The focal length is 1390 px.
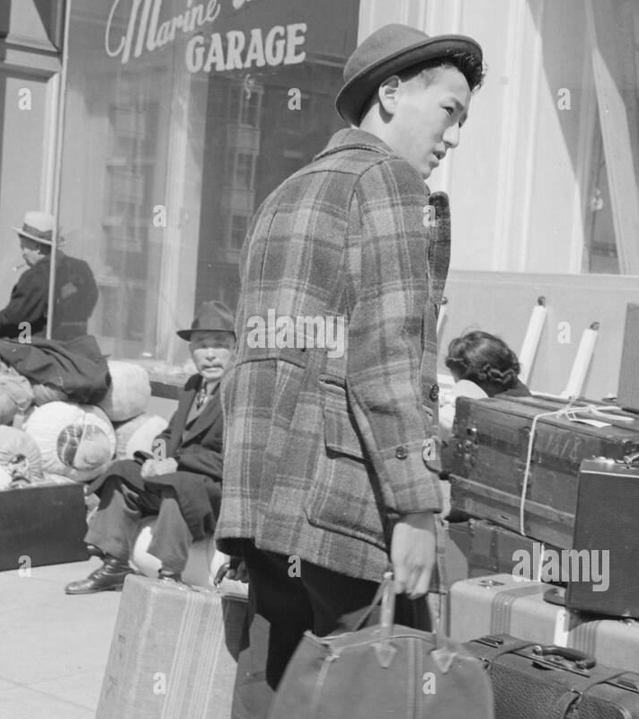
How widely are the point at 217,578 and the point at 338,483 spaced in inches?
58.5

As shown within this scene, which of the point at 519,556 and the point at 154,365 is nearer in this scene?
the point at 519,556

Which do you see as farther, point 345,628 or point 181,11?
point 181,11

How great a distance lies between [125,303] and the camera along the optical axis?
10.3 meters

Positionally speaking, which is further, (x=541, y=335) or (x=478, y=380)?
(x=541, y=335)

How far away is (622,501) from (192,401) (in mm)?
2546

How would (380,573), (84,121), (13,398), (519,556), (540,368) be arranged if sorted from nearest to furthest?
(380,573) → (519,556) → (540,368) → (13,398) → (84,121)

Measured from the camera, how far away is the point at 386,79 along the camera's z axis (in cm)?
307

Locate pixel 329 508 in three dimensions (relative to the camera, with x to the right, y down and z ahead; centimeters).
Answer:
(2, 30, 280)

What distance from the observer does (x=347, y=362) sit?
2843 mm

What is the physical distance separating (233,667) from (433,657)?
0.79 m

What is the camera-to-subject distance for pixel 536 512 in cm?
491

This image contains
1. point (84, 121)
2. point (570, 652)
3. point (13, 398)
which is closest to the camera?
point (570, 652)

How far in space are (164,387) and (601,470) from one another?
5471mm

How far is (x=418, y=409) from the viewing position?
9.11 feet

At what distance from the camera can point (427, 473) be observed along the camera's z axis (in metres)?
2.78

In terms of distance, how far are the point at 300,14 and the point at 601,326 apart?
3444 millimetres

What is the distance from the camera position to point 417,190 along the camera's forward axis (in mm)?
2903

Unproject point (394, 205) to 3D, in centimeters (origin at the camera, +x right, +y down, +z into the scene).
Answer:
(15, -32, 286)

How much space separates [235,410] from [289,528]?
12.2 inches

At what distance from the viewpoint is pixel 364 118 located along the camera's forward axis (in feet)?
10.4

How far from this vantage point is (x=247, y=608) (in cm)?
314

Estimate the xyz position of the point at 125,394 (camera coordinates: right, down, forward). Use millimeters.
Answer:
(-1248, 223, 8907)
